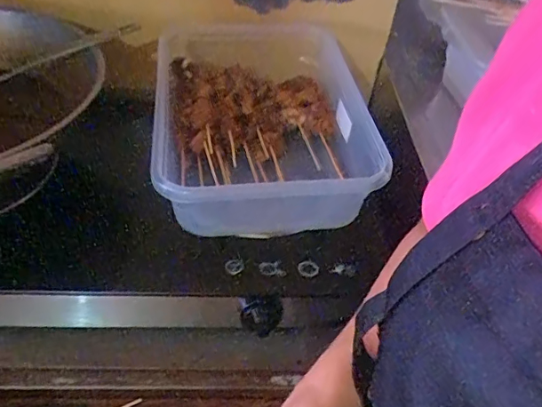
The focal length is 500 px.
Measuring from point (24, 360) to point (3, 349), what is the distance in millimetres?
26

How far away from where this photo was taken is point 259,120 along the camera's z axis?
641 mm

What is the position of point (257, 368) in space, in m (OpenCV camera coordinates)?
(-0.016, 0.192, 0.582)

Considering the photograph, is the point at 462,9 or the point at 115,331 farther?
the point at 462,9

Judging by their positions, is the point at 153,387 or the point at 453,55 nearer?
the point at 153,387

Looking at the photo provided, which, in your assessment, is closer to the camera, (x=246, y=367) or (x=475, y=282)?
(x=475, y=282)

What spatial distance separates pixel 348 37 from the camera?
0.728 m

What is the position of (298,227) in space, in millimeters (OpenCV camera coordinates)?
(31, 27, 560)

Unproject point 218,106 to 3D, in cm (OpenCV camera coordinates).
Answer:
(-6.6, -12.1, 62.1)

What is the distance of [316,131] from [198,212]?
0.768 feet

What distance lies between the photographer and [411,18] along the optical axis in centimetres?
70.1

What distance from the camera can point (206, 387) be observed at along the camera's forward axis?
0.571 m

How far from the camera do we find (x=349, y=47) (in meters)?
0.737

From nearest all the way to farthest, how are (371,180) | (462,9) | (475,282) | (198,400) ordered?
(475,282) → (371,180) → (198,400) → (462,9)

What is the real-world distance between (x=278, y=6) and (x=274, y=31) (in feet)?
0.113

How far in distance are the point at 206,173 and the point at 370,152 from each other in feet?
0.706

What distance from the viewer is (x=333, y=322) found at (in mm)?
606

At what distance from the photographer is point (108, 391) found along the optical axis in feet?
1.833

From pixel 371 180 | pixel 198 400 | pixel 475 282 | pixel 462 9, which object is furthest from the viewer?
pixel 462 9

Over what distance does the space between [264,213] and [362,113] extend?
0.206 metres

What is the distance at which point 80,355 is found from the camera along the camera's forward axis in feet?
1.907

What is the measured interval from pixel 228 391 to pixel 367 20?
544 millimetres

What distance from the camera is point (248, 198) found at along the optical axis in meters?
0.493
